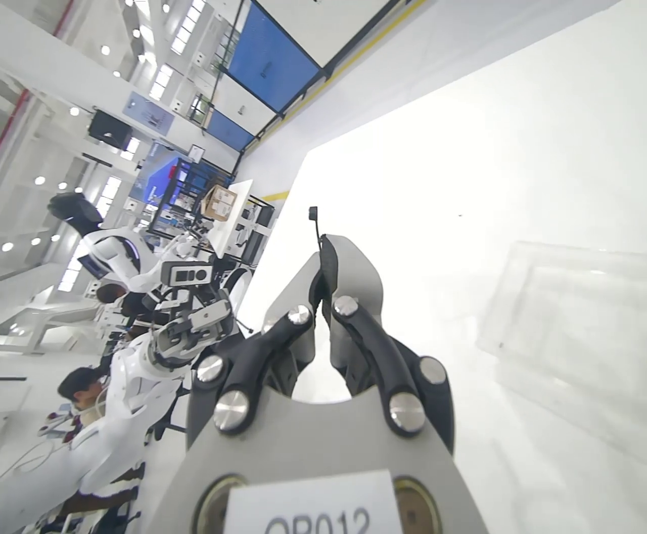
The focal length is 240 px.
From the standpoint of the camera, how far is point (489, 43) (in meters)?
1.113

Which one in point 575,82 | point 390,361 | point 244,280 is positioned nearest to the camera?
point 390,361

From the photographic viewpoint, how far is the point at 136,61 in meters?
4.299

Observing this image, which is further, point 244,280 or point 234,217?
point 244,280

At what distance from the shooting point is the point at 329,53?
2.374 m

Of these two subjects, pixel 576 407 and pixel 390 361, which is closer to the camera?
pixel 390 361

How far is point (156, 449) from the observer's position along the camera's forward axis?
10.197 ft

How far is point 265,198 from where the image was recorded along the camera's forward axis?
3.054m

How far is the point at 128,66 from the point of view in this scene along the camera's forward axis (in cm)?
426.8

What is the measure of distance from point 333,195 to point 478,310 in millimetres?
365

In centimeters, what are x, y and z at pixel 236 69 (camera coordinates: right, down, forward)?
(-120.3, -243.9, 297.6)

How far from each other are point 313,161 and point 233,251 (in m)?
2.481

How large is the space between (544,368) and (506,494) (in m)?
0.097

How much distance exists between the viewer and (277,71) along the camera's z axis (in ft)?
9.230

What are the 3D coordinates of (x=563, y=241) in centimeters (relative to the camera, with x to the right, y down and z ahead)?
(19.8, -1.1, 19.2)

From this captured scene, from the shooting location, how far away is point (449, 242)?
26.8 centimetres

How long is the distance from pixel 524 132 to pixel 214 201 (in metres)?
1.745

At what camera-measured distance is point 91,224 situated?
1.405 meters

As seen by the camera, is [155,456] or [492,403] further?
[155,456]

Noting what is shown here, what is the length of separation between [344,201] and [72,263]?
6.139 meters

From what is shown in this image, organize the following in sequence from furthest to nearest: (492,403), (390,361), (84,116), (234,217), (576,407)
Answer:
1. (84,116)
2. (234,217)
3. (492,403)
4. (576,407)
5. (390,361)

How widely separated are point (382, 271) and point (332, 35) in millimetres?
2830

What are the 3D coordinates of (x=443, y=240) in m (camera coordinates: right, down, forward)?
(0.139, -0.016, 0.274)
